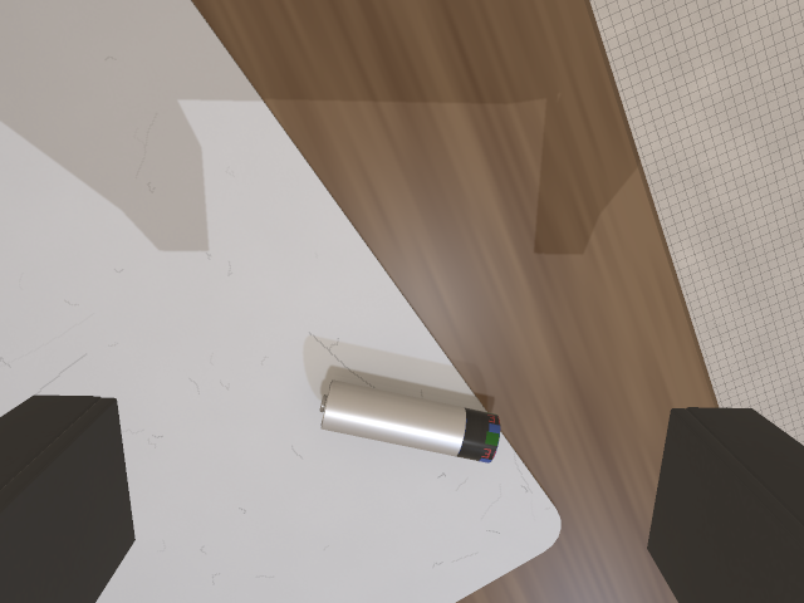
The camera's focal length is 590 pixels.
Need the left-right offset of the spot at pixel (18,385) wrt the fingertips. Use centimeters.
Left: 11.2 centimeters.
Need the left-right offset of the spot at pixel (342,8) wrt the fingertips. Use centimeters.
Left: 1.4 centimeters.
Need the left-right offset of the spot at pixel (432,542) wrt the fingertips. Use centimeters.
Right: 1.1 centimeters.
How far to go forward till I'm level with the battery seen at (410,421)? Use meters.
Roughly 0.072 meters.
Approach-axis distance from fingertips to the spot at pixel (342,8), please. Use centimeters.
Roughly 8.9 centimeters.
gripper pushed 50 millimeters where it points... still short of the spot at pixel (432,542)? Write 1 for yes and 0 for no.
1
